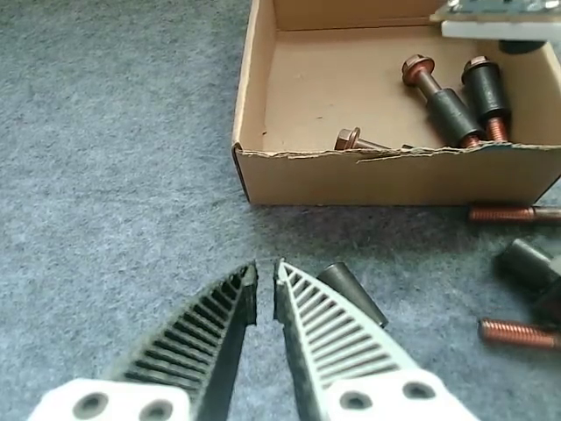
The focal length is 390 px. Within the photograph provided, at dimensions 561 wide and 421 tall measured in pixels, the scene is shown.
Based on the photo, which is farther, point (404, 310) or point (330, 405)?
point (404, 310)

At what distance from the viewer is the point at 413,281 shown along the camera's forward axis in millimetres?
190

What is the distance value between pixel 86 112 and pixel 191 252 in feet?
0.461

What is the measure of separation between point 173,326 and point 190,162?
0.160 metres

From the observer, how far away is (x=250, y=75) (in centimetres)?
20.1

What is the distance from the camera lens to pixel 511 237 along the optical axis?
0.196m

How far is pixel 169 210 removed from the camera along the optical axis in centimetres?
22.6

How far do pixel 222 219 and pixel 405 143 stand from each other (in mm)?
114

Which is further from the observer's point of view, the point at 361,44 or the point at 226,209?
the point at 361,44

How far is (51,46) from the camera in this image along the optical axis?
0.319 metres

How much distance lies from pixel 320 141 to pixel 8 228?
190mm

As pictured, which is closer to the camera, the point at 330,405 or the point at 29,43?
the point at 330,405

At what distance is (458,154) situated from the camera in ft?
0.551

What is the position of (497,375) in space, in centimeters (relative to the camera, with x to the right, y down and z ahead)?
(9.1, 6.9, 16.6)

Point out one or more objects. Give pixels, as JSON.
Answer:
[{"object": "black sleeve", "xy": [351, 294]}]

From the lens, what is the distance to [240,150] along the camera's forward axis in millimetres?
178

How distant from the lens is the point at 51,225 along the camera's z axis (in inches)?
9.05

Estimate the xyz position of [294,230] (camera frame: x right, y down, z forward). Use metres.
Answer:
(0.008, 0.011, 0.211)
